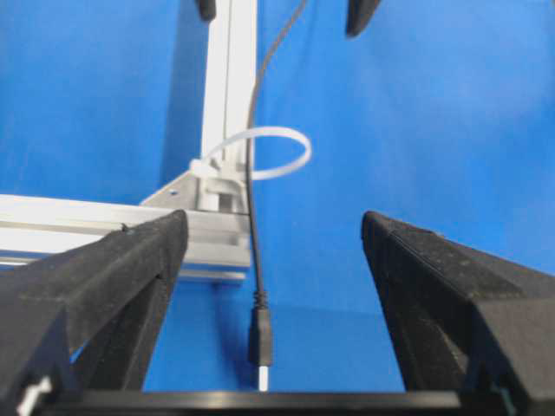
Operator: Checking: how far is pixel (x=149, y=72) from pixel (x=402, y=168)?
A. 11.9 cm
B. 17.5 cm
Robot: B
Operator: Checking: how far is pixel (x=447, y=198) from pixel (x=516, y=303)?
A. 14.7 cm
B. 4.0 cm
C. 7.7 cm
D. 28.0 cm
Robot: D
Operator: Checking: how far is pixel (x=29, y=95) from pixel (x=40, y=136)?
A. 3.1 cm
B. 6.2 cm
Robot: A
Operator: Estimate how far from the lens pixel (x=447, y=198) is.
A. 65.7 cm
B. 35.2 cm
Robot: B
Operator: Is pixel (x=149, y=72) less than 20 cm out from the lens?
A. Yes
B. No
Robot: B
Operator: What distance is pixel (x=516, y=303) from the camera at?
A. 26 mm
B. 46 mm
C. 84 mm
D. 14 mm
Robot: C
